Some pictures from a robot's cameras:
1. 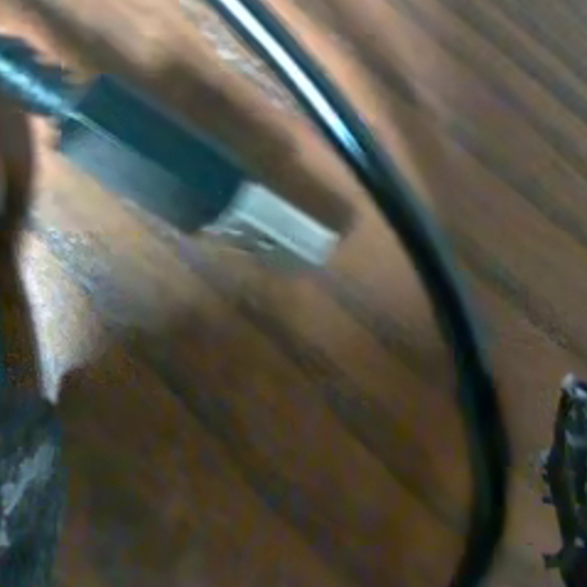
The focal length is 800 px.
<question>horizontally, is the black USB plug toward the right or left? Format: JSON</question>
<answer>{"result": "left"}</answer>
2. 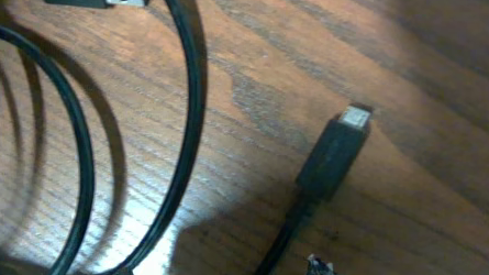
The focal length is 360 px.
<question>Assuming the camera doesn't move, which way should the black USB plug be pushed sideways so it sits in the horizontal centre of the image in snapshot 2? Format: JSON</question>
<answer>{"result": "left"}</answer>
